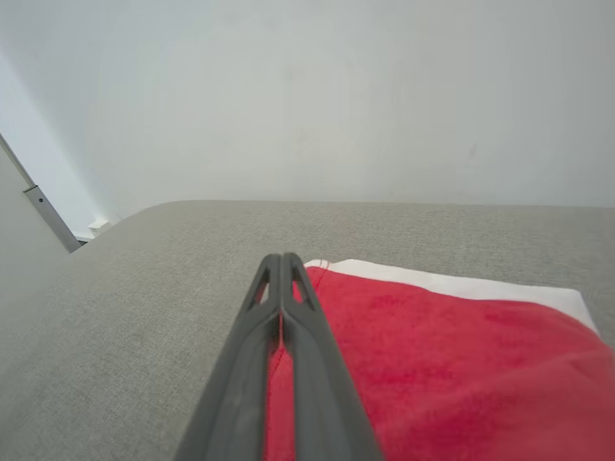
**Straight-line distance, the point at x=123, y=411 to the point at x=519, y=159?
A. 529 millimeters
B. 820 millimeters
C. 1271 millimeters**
A. 529 millimeters

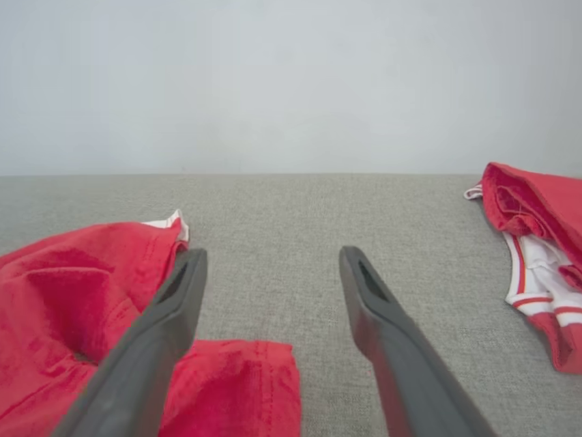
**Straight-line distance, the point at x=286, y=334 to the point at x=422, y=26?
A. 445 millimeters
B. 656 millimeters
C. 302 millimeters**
A. 445 millimeters

